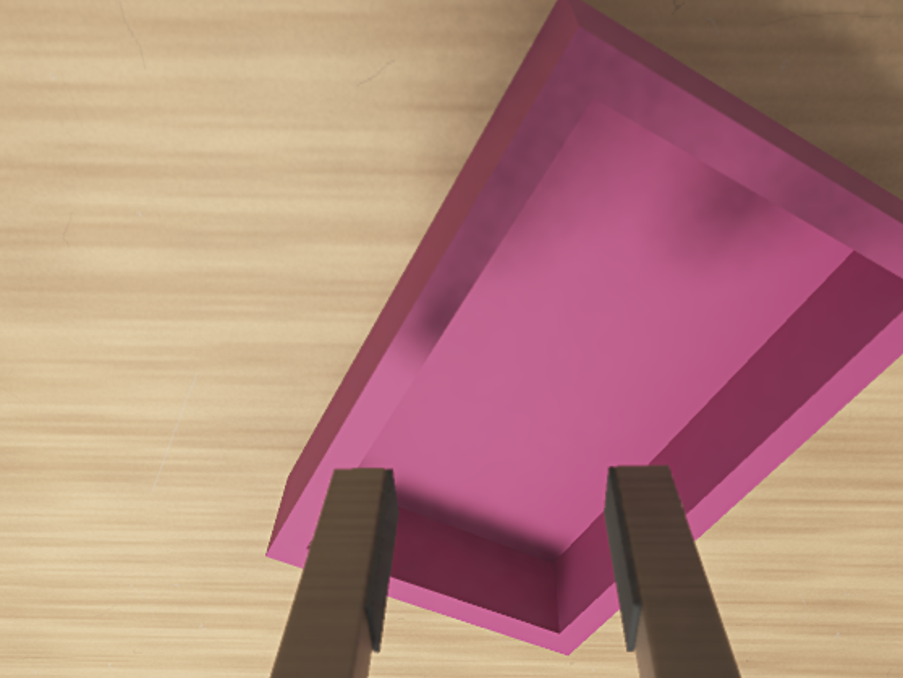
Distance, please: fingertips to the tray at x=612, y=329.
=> 5.0 centimeters
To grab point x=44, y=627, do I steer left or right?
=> left
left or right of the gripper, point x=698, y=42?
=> right
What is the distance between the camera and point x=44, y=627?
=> 20.8 centimeters
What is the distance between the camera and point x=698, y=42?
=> 11.5 centimeters
